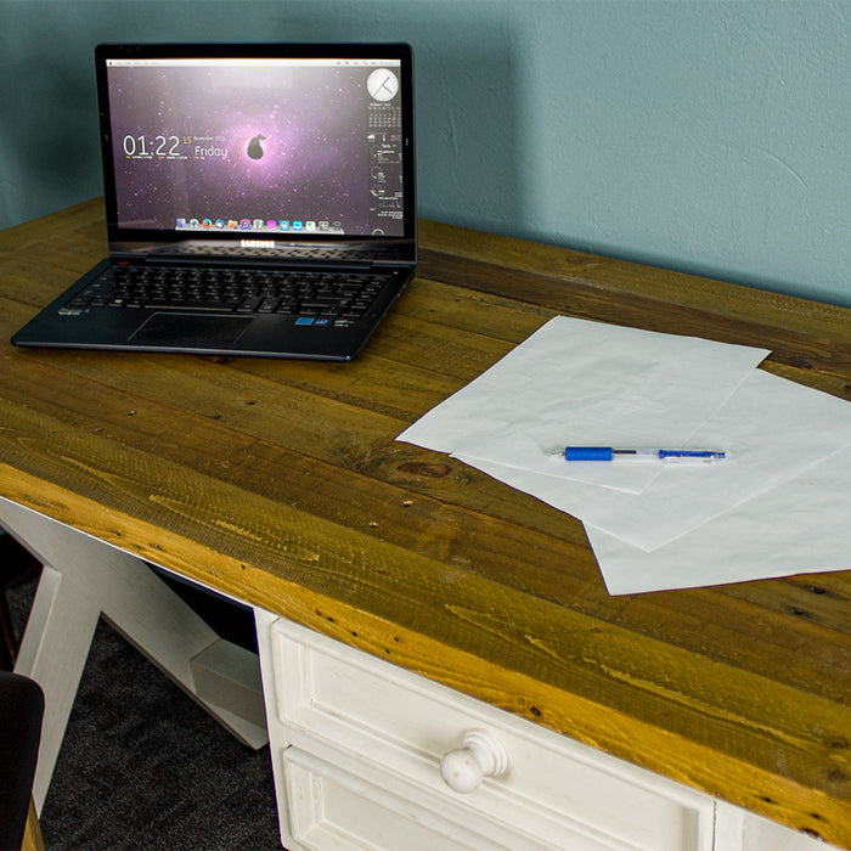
Need the farther of the laptop at x=246, y=201 and the white paper sheet at x=587, y=400 from the camera. laptop
width of the laptop at x=246, y=201 (centimeters)? Round it. Leave out the unit. 38
Sanity check: how long is the screen bezel really (centimeters)? Round it. Leave out the unit. 31
Please tell me how long the pen at x=642, y=455 is. In centimeters, please. Round it. Leave out the unit. 14
Next: overall length of the white paper sheet at x=587, y=400. In centimeters, please. Round it. Leave out the unit. 33
How far is the laptop screen at x=257, y=140 away from the pen at x=642, y=455 (centimeters)? Round it. Leave out the unit. 55
What is the longest dimension of the laptop keyboard (centimeters)? Round it. Leave out the unit. 29
Report the longest visible dimension of the laptop screen. In centimeters, please. Round it. Leave out the unit. 31
